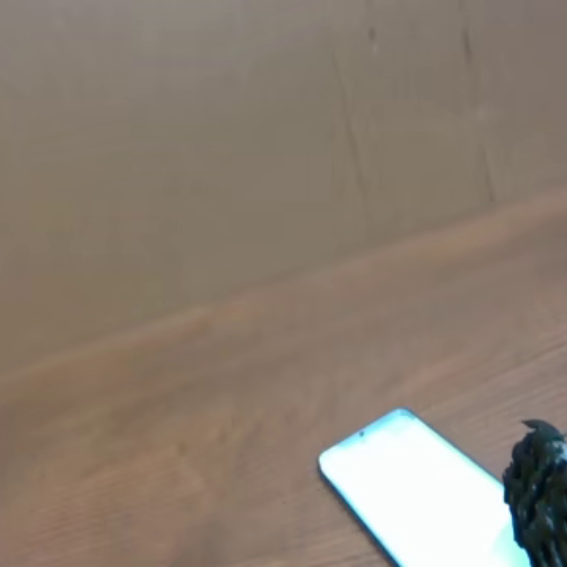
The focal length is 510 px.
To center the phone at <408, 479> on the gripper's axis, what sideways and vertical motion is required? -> right by 10.6 cm, down by 16.7 cm
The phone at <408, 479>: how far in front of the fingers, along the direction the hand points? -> roughly 15.3 cm
